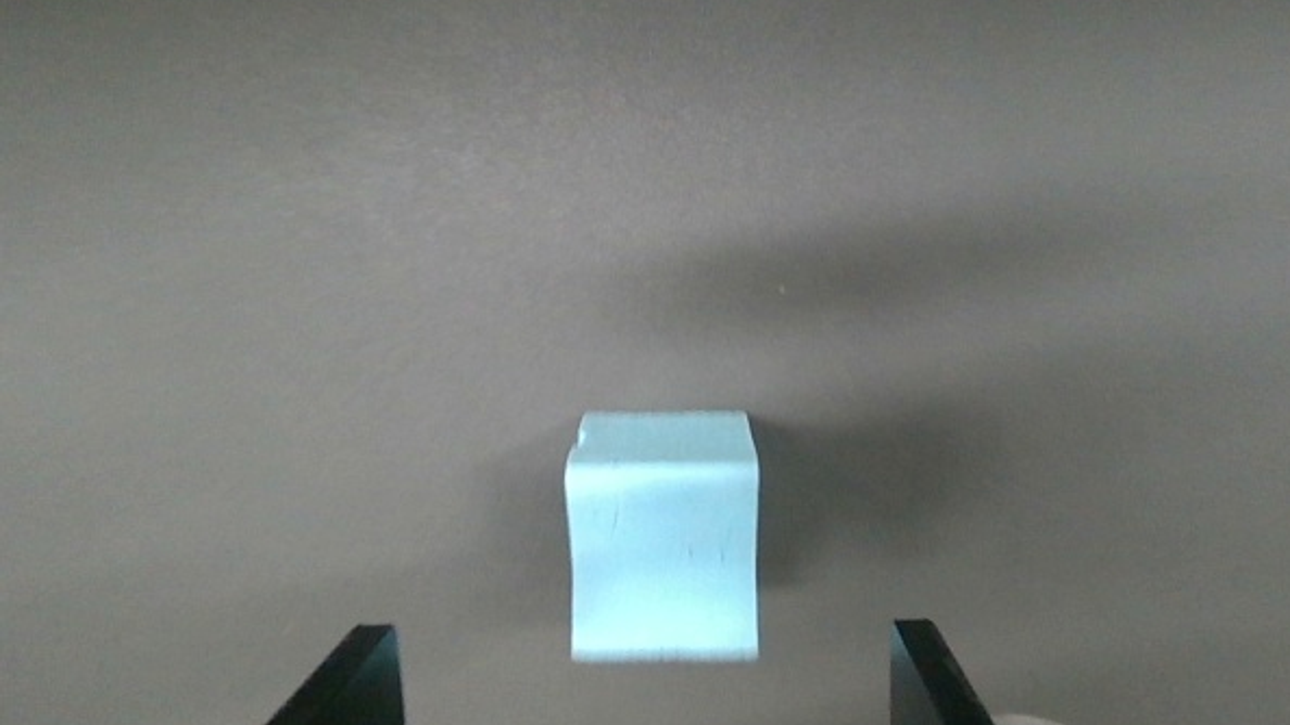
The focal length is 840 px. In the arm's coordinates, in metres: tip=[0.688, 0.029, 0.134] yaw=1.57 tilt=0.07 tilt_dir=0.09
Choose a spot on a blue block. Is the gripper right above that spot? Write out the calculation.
Blue block: at (659, 485)
Spot straight below the gripper: (664, 528)
Gap right in the image ≈ -0.001 m
Gap up in the image ≈ 0.013 m
Image right, in the arm's axes = (cos(yaw), sin(yaw)) = (cos(1.57), sin(1.57)) = (0.001, 1.000)
Image up, in the arm's axes = (-sin(yaw), cos(yaw)) = (-1.000, 0.001)
Move = gap right × image right + gap up × image up = -0.001 × (0.001, 1.000) + 0.013 × (-1.000, 0.001) = (-0.013, -0.001) m
New position = tip + move = (0.688, 0.029) + (-0.013, -0.001) = (0.675, 0.028) m
Distance to move = √((-0.013)² + (-0.001)²) = 0.013 m
Lined up (within 0.02 m)? 0.013 < 0.02, so yes
